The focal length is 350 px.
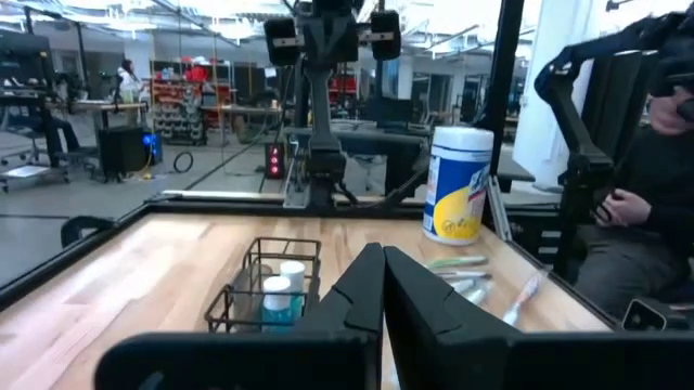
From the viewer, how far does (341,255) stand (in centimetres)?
60.6

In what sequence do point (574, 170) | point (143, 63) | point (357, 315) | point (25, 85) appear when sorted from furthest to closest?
point (143, 63) > point (25, 85) > point (574, 170) > point (357, 315)

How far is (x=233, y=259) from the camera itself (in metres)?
0.571

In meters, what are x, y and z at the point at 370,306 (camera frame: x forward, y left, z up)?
(0.067, -0.004, -0.020)

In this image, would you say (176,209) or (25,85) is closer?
(176,209)

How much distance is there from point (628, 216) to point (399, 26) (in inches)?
36.49

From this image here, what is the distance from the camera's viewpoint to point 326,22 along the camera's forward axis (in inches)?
18.59

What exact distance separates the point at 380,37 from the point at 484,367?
510 mm

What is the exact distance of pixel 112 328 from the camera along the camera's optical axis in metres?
0.401

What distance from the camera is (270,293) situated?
0.306 meters

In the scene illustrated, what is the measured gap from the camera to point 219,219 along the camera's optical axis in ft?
2.418

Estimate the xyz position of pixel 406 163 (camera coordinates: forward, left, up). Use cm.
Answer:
(113.9, -18.1, 11.5)

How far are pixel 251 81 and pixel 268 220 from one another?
426.4 centimetres

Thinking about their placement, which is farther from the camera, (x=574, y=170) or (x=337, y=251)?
(x=574, y=170)

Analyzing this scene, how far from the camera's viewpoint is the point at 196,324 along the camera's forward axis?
0.416m

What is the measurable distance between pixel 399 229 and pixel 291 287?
435 mm

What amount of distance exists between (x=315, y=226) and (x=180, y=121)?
14.566 feet

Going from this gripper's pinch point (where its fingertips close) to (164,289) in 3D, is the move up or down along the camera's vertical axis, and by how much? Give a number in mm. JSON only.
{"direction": "down", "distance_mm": 106}

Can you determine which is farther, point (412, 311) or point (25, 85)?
point (25, 85)

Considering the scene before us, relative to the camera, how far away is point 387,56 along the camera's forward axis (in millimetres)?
499

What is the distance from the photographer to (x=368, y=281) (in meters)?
0.078

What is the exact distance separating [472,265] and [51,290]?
2.020 ft

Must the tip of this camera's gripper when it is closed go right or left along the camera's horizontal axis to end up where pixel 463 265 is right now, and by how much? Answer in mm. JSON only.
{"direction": "right", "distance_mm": 181}

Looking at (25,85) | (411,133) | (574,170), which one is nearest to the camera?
(574,170)

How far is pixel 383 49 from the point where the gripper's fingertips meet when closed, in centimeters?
45.0

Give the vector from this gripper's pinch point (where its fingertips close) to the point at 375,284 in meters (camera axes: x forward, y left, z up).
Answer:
(-0.033, 0.005, 0.000)

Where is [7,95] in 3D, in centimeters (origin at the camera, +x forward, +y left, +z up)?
(317.0, 312.4, 93.6)
